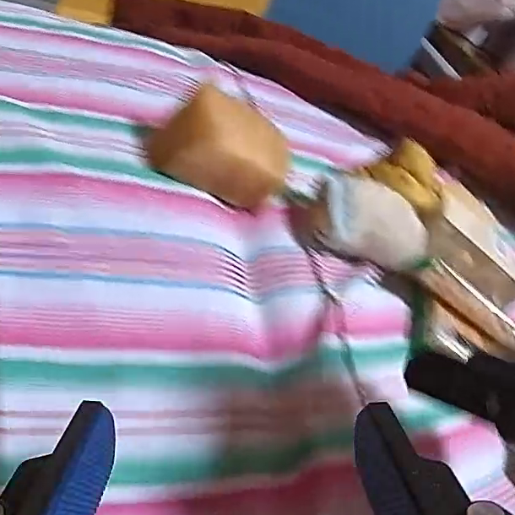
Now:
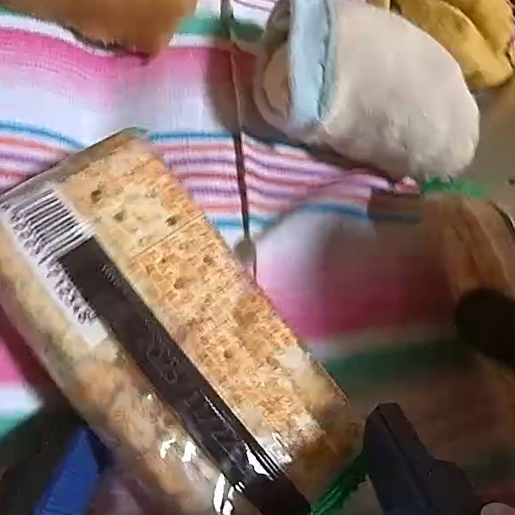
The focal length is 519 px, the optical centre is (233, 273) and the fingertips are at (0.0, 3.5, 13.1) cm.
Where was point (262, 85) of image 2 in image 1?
[315, 225]
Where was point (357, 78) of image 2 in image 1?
[364, 223]
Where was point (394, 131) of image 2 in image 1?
[384, 247]
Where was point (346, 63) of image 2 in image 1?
[358, 215]
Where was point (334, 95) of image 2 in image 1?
[354, 232]
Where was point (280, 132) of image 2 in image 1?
[329, 248]
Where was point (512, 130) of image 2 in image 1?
[442, 233]
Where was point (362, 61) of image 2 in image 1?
[366, 214]
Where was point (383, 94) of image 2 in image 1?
[377, 229]
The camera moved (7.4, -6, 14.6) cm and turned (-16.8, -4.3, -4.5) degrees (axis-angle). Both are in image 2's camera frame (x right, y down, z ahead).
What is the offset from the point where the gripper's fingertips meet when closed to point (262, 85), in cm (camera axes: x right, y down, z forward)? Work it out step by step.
In image 1: (315, 225)
Lens distortion: small
Without the rotation = (315, 225) rotated by (16.8, 4.3, 4.5) degrees = (374, 69)
Disparity in x = 374 − 262 = 112 px
Pixels from centre = 374 − 233 = 141 px
Depth = (focal length × move right − pixels from centre × move ahead) / disparity = (519 × 7.4 − 141 × 14.6) / 112 = (3840.6 − 2058.6) / 112 = 1782 / 112 = 15.9 cm
Right of the camera ≈ 0.9 cm
Down from the camera ≈ -6.0 cm
From the fingertips = (right, down, depth) − fingertips = (0.9, -6.0, 15.9) − (0.0, 3.5, 13.1) = (0.9, -9.5, 2.8) cm
Is that point where the fingertips would close? no
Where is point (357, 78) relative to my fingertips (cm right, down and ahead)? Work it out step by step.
In image 1: (364, 223)
Lens distortion: large, but it has little effect on this depth
Without the rotation = (364, 223) rotated by (16.8, 4.3, 4.5) degrees = (428, 71)
Disparity in x = 428 − 357 = 71 px
Pixels from centre = 428 − 233 = 195 px
Depth = (focal length × move right − pixels from centre × move ahead) / disparity = (519 × 7.4 − 195 × 14.6) / 71 = (3840.6 − 2847) / 71 = 993.6 / 71 = 14.0 cm
Right of the camera ≈ 3.6 cm
Down from the camera ≈ -5.6 cm
From the fingertips = (right, down, depth) − fingertips = (3.6, -5.6, 14.0) − (0.0, 3.5, 13.1) = (3.6, -9.1, 0.9) cm
Is that point where the fingertips would close? no
